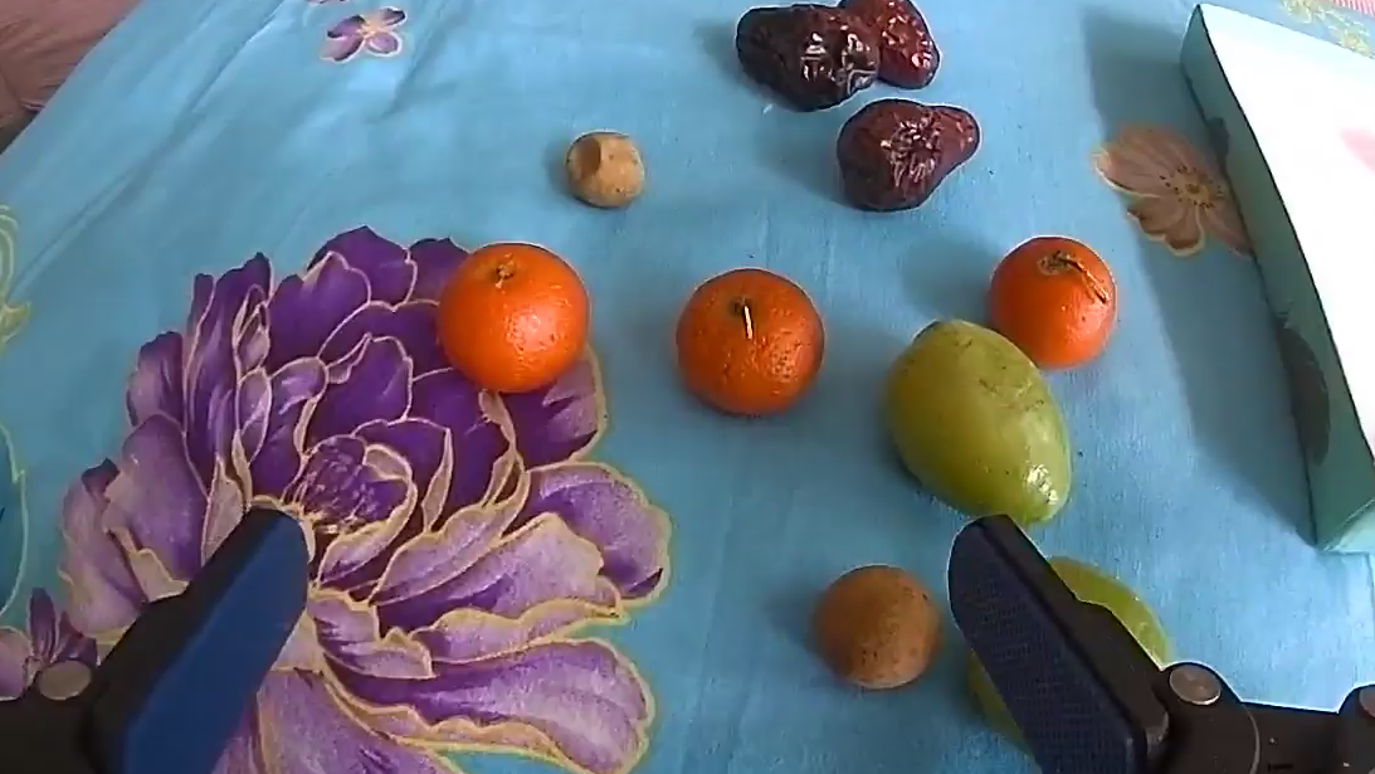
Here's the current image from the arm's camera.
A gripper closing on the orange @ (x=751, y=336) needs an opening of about 3.9 centimetres.
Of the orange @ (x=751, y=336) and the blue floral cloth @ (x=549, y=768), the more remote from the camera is the orange.
